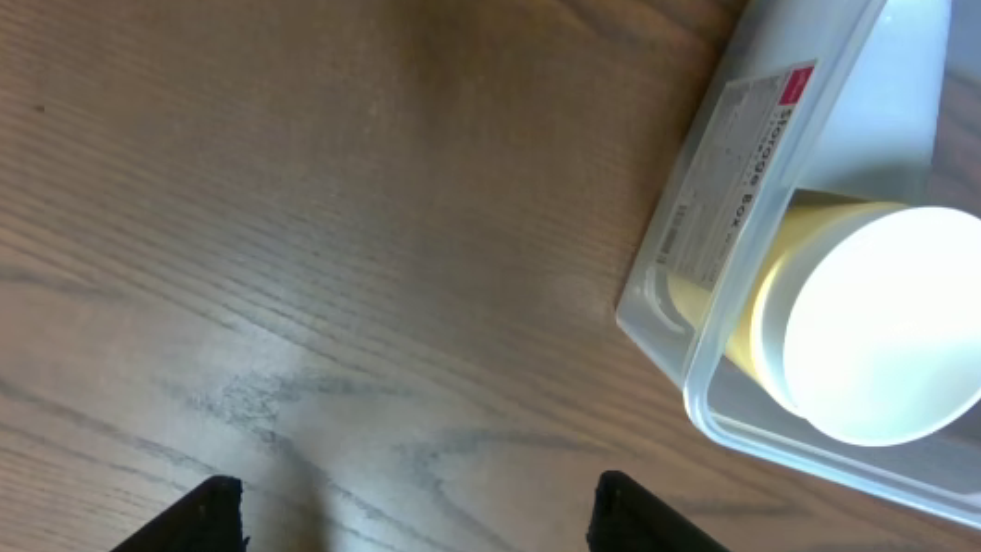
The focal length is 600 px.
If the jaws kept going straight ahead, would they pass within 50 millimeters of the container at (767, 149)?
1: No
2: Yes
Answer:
1
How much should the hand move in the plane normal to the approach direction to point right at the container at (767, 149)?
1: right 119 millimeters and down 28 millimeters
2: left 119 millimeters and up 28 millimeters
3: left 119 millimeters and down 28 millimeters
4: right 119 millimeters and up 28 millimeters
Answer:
4
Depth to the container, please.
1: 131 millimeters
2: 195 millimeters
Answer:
2
